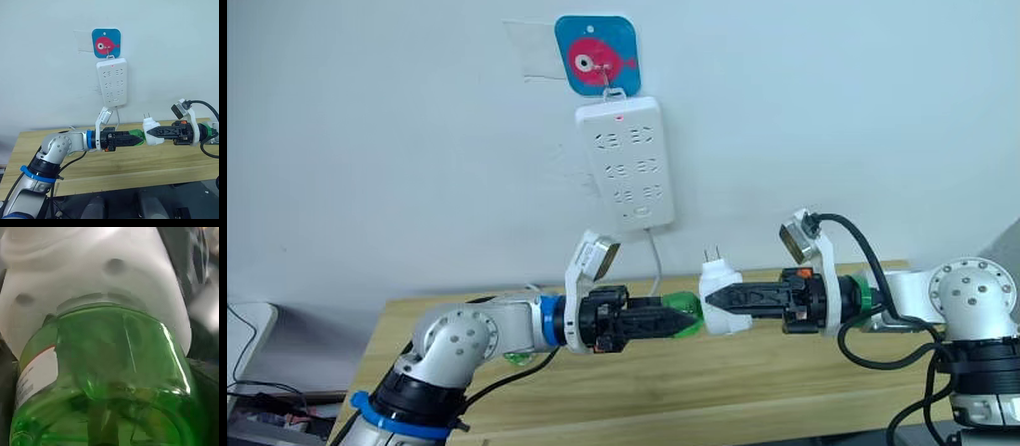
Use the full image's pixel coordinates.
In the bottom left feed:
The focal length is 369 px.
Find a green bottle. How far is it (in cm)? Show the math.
Location: (102, 407)
Opposite edges: (17, 389), (205, 418)
Span in pixels = √((205 - 17)² + (418 - 389)²) = 190 px
Physical span ≈ 3.9 cm
Distance from the camera = focal length · physical span / span in pixels = 369 · 3.9 / 190 = 7.6 cm
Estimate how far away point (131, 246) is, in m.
0.089
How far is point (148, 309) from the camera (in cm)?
9.6
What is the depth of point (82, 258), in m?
0.088
